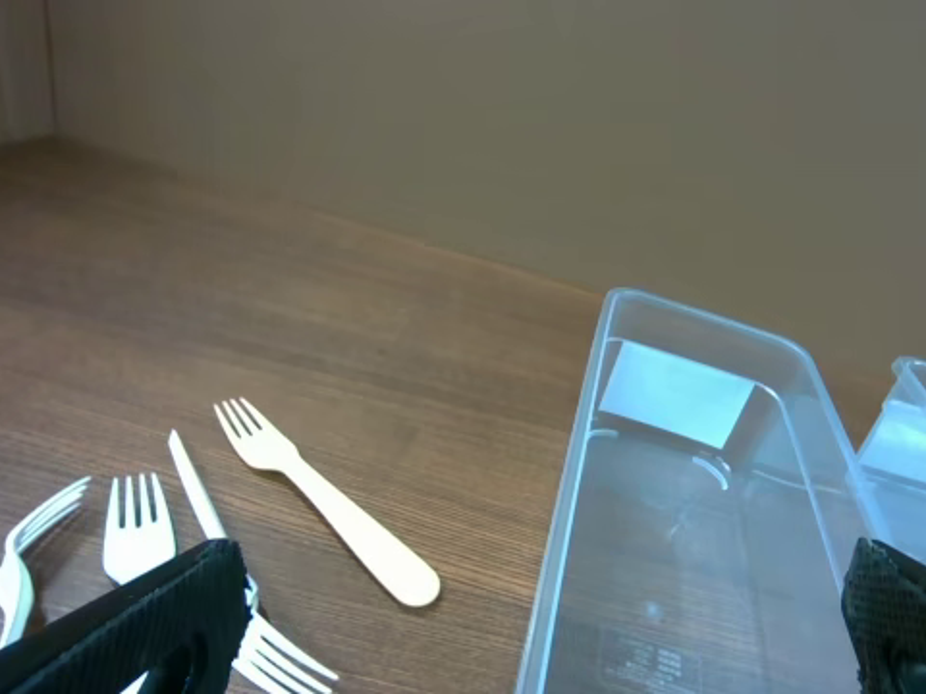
The lateral move that lines the hand up with the cream fork near 267,450 is 15 cm to the left.
The lateral correction needed for the container near 708,521 is to the right.
The distance between the lens and the cream fork near 267,450 is 33 cm.
The container near 708,521 appears at a camera distance of 38 cm.
